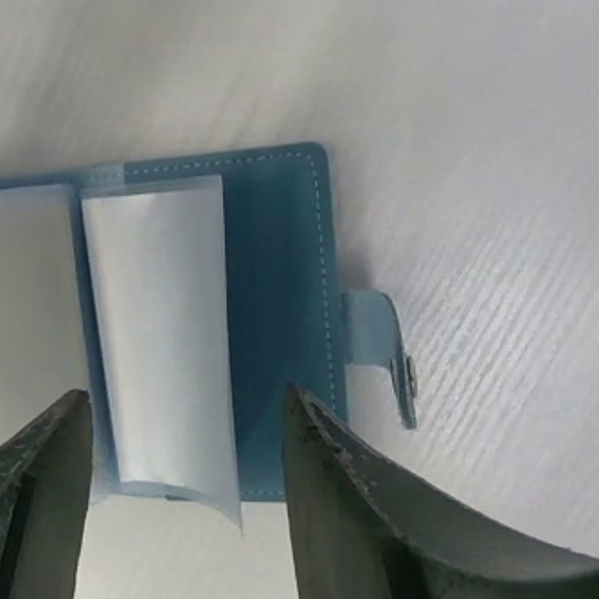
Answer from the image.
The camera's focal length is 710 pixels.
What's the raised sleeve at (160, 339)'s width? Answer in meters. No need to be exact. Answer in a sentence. Edge to edge, the raised sleeve at (160, 339) spans 0.04m.
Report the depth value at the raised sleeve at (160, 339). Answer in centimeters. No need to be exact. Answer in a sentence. The raised sleeve at (160, 339) is at a depth of 21cm.
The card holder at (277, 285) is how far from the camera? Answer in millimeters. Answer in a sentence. The range from the camera to the card holder at (277, 285) is 201mm.
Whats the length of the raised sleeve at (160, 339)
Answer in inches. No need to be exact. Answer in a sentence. A ruler laid along the raised sleeve at (160, 339) would read about 4in.
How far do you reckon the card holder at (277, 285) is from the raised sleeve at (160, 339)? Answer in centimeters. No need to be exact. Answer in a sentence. The card holder at (277, 285) and the raised sleeve at (160, 339) are 4cm apart.
